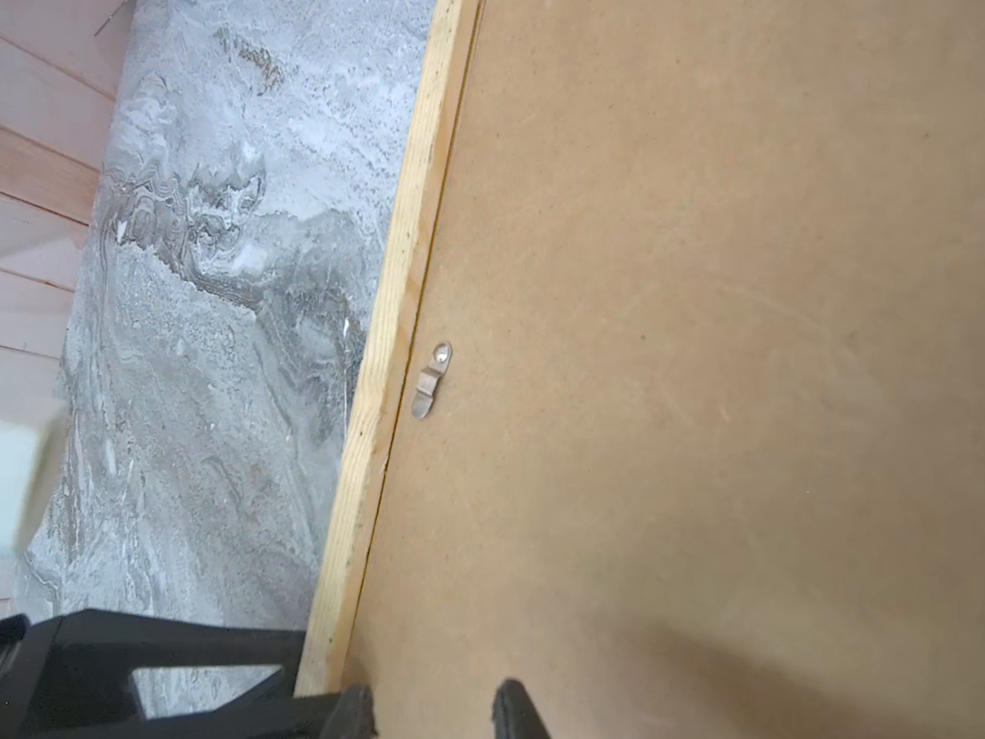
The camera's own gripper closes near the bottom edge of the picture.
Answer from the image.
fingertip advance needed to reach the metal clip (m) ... 0.09
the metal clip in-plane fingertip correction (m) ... 0.00 to the right, 0.02 up
